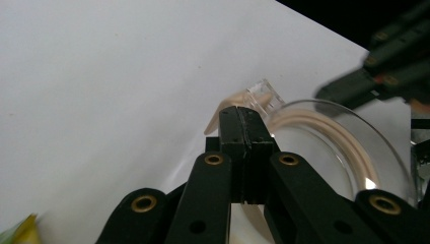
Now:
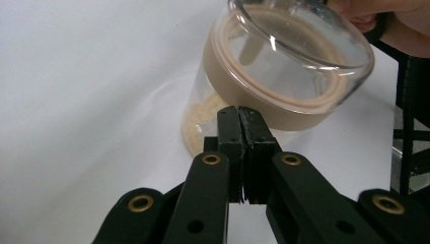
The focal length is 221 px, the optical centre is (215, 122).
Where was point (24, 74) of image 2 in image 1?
[74, 142]
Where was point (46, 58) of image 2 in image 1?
[89, 122]
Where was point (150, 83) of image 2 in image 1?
[184, 135]
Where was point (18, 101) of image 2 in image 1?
[74, 170]
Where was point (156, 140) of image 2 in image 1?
hidden
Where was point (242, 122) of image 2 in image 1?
on the gripper
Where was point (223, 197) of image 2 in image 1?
on the gripper
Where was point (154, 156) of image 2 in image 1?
hidden
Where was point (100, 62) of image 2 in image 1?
[137, 119]
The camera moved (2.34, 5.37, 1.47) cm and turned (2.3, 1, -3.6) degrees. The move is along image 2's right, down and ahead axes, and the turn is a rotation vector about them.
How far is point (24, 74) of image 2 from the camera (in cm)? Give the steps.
Same point in image 1: (74, 142)
Lens distortion: small
With the camera's turn undone = (74, 142) rotated by (-2.3, -1, 3.6) degrees = (67, 142)
Shift in y = 142 - 74 = 68 px
Pixels from centre = 142 - 122 = 20 px
Depth = (focal length * move down - pixels from centre * move ahead) / shift = (221 * 5.37 - 20 * 1.47) / 68 = (1186.77 - 29.4) / 68 = 1157.37 / 68 = 17.0 cm
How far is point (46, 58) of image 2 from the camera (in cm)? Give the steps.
Same point in image 1: (89, 122)
Lens distortion: small
With the camera's turn undone = (89, 122) rotated by (-2.3, -1, 3.6) degrees = (84, 123)
Shift in y = 123 - 58 = 65 px
Pixels from centre = 123 - 122 = 1 px
Depth = (focal length * move down - pixels from centre * move ahead) / shift = (221 * 5.37 - 1 * 1.47) / 65 = (1186.77 - 1.47) / 65 = 1185.3 / 65 = 18.2 cm
